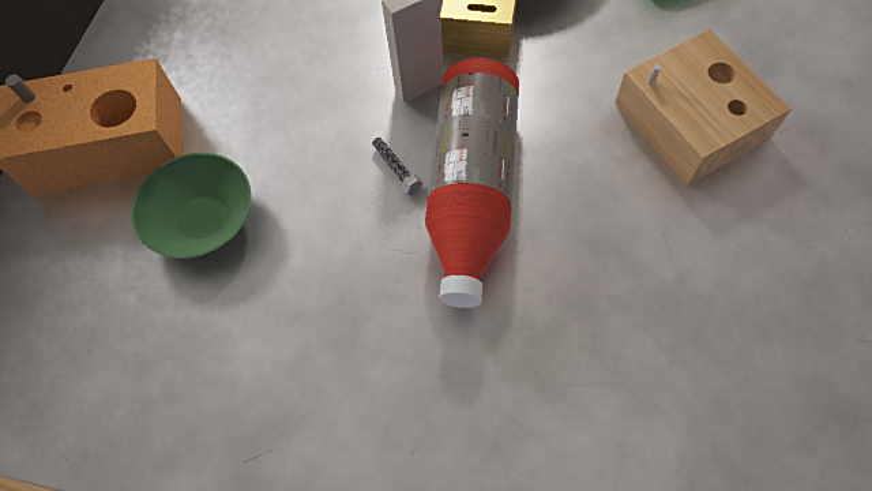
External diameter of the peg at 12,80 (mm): 11
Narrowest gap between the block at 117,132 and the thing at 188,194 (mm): 8
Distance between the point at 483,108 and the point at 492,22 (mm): 110
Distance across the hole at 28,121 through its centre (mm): 21
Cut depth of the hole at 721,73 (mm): 11
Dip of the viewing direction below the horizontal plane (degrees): 65
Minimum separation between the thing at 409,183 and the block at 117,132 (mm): 164
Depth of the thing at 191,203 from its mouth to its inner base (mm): 23
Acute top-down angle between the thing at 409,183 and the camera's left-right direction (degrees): 55
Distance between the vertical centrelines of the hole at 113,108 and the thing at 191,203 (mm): 96
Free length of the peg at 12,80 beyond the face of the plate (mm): 22
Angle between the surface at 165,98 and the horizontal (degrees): 90
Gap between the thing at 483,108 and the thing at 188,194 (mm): 140
